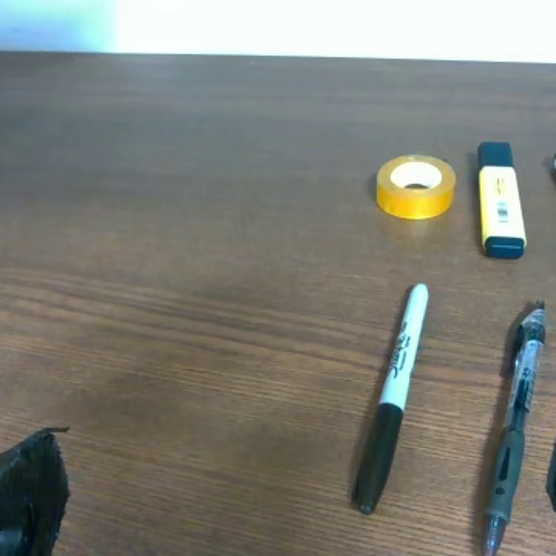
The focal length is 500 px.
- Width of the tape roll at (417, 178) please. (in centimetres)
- About 5.2 centimetres
